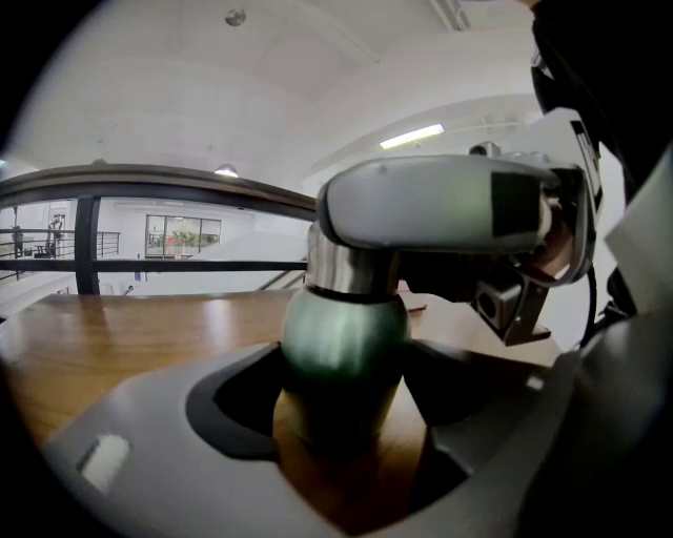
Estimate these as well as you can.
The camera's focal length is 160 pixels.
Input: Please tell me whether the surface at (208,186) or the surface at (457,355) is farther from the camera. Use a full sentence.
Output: Seen from the camera, of the surface at (208,186) and the surface at (457,355) the further one is the surface at (208,186).
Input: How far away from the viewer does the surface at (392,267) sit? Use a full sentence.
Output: The surface at (392,267) lies at roughly 8.4 cm from the camera.
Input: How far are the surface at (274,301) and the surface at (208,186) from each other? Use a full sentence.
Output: As the crow flies, the surface at (274,301) to the surface at (208,186) is 32.8 cm.
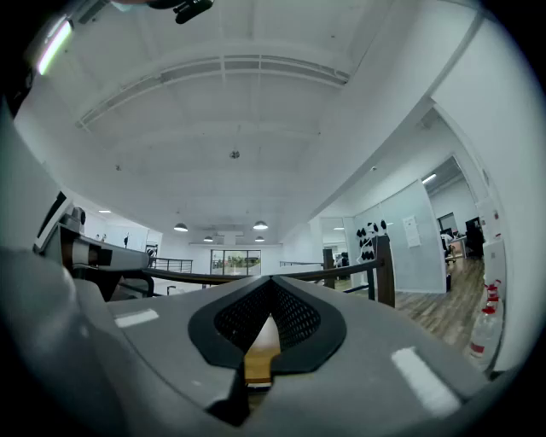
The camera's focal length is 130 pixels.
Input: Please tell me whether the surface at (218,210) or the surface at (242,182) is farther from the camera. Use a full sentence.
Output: Seen from the camera, of the surface at (218,210) and the surface at (242,182) the further one is the surface at (218,210).
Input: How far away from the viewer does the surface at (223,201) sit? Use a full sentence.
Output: The surface at (223,201) lies at roughly 439.1 cm from the camera.
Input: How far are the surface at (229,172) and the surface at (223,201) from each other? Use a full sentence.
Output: As the crow flies, the surface at (229,172) to the surface at (223,201) is 136.2 cm.
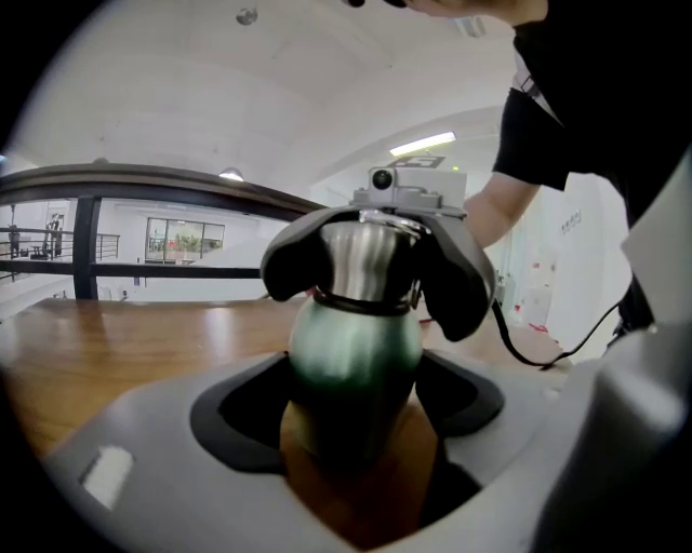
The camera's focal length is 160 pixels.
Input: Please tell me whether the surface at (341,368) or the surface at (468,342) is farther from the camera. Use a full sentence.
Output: Seen from the camera, of the surface at (341,368) and the surface at (468,342) the further one is the surface at (468,342).
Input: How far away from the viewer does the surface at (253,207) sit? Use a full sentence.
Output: The surface at (253,207) lies at roughly 37.8 cm from the camera.
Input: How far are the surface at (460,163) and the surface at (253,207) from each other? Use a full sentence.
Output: As the crow flies, the surface at (460,163) to the surface at (253,207) is 342.7 cm.
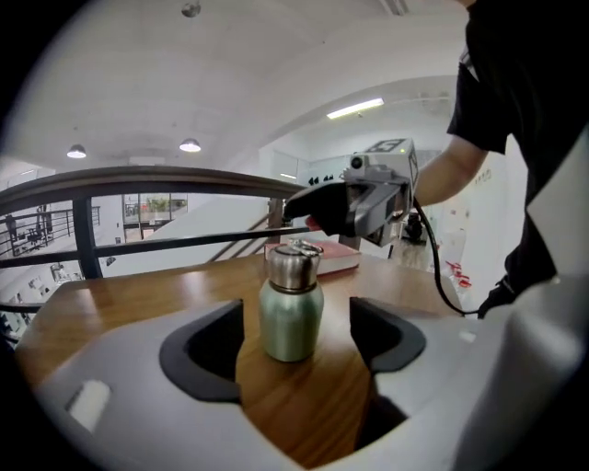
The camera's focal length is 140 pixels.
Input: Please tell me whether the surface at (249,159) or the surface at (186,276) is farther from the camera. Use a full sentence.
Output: Seen from the camera, of the surface at (249,159) and the surface at (186,276) the further one is the surface at (249,159).
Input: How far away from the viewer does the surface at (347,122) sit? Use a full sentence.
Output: The surface at (347,122) lies at roughly 255.3 cm from the camera.
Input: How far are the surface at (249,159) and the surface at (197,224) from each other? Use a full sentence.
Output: As the crow flies, the surface at (249,159) to the surface at (197,224) is 216.5 cm.
